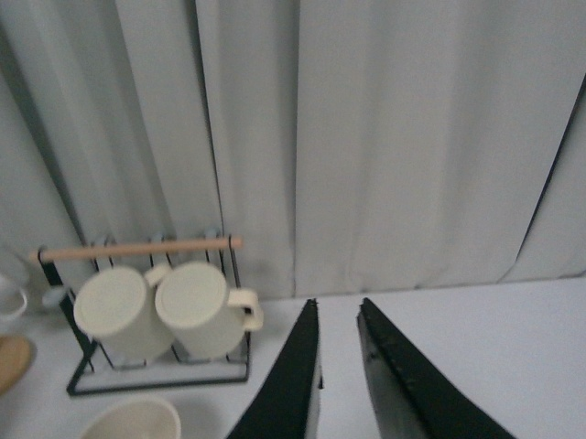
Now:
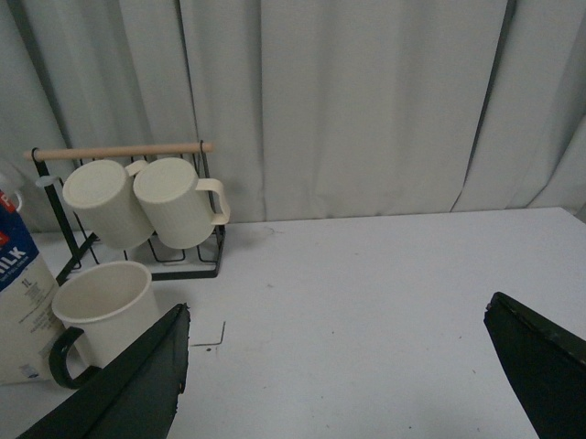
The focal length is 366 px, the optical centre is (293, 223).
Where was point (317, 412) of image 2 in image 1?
out of view
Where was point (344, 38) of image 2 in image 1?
[392, 117]
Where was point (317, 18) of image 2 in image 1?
[362, 98]
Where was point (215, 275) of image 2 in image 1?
[246, 380]
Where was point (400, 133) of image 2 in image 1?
[449, 210]
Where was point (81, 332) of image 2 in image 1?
out of view
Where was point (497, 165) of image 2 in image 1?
[554, 237]
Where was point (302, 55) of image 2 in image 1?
[344, 137]
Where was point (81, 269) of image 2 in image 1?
[93, 375]
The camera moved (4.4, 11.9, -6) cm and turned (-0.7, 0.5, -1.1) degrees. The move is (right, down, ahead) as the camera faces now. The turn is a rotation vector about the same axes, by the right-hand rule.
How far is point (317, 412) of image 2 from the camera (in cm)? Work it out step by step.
Match in image 1: out of view, so can't triangulate
Estimated depth ≈ 34.7 cm
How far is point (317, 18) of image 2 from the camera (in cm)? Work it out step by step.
Match in image 1: (362, 98)
Lens distortion: small
With the camera's turn undone = (362, 98) rotated by (0.7, -0.5, 1.1) degrees = (361, 95)
Parallax in y = 95 - 18 = 77 px
Pixels from centre = 95 - 223 = -128 px
Depth = (focal length · move down - pixels from centre · move ahead) / parallax = (366 · 11.9 - (-128) · (-6)) / 77 = (4355.4 - 768) / 77 = 3587.4 / 77 = 46.6 cm
